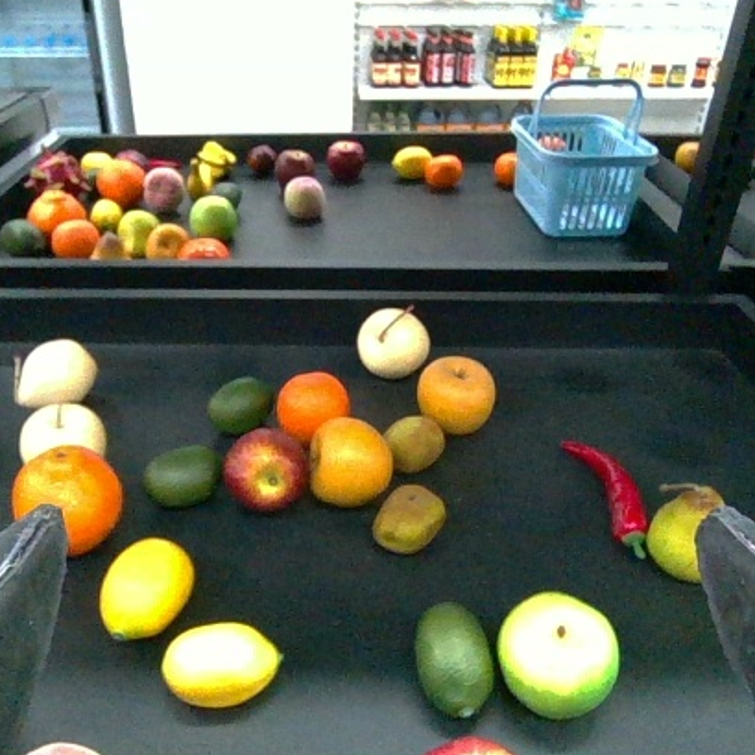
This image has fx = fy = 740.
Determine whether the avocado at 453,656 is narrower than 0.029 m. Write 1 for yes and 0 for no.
0
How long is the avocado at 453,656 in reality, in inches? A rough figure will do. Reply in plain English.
Judging from the image, the avocado at 453,656 is about 3 in long.
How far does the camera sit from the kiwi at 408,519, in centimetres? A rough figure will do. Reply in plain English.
The estimated depth of the kiwi at 408,519 from the camera is 66 cm.
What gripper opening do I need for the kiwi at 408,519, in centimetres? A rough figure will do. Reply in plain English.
The kiwi at 408,519 measures 6 cm across.
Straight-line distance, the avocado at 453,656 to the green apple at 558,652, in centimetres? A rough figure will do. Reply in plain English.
The vector from the avocado at 453,656 to the green apple at 558,652 has a length of 7 cm.
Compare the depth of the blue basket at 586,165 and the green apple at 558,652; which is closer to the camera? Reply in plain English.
Out of the blue basket at 586,165 and the green apple at 558,652, closest to the camera is the green apple.
